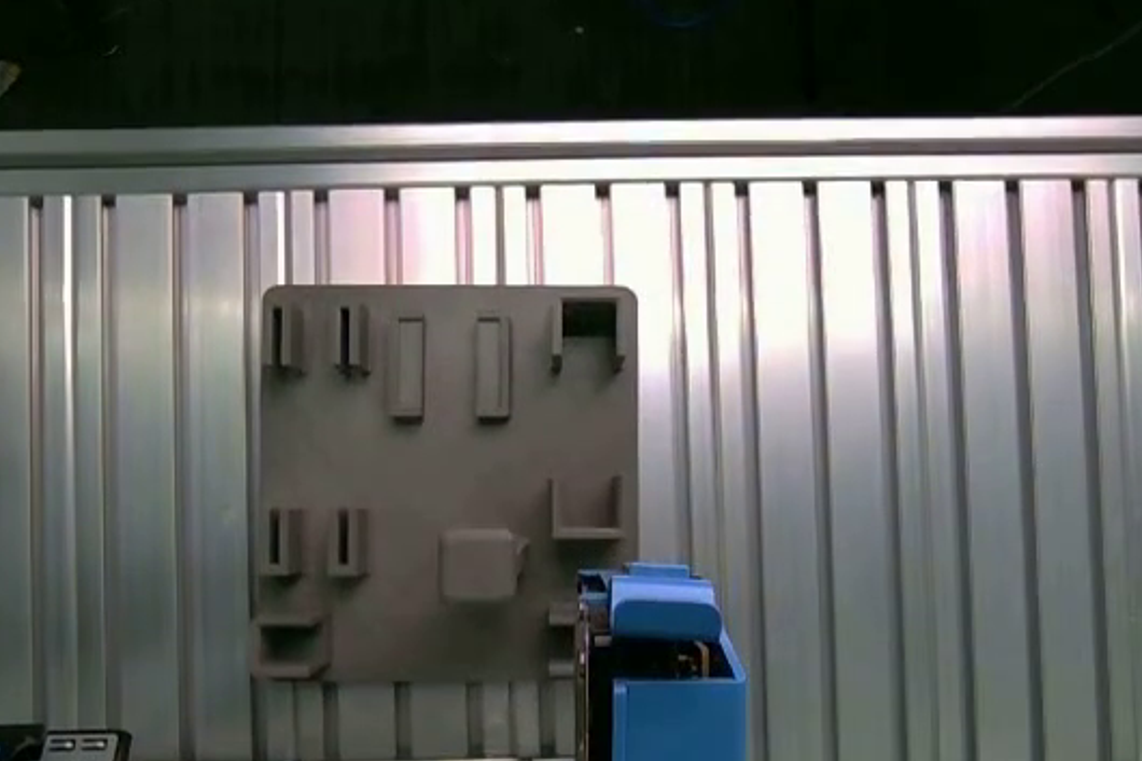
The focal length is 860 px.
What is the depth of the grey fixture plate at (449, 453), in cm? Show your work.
Physical size ~ 21.4 cm
Edges: (446, 287), (446, 680)
Size in pixels = 680 - 287 = 393 px
Depth = focal length * physical size / size in pixels = 860 * 21.4 / 393 = 46.8 cm
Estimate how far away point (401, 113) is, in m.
1.284
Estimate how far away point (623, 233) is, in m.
0.481
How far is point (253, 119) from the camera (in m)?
1.277
